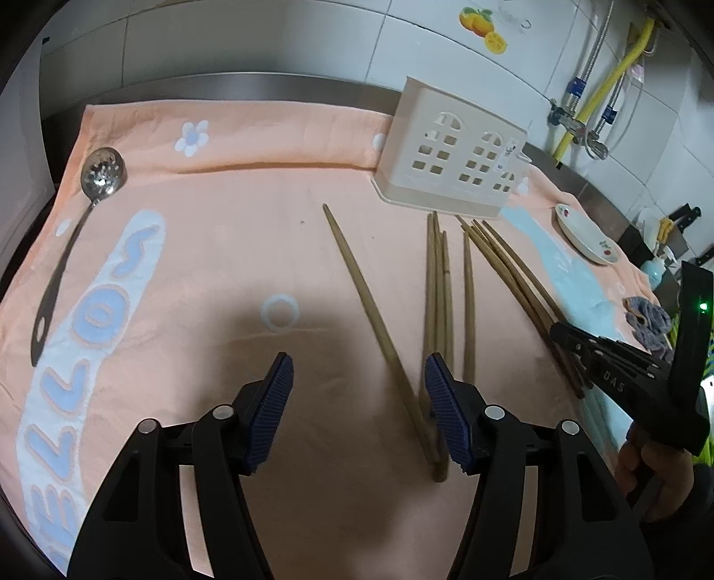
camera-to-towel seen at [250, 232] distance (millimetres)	213
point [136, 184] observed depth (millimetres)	222
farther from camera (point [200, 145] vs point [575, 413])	point [200, 145]
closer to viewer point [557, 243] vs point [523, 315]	point [523, 315]
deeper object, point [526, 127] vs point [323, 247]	point [526, 127]
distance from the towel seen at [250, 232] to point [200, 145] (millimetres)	153
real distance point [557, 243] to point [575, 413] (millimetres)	333
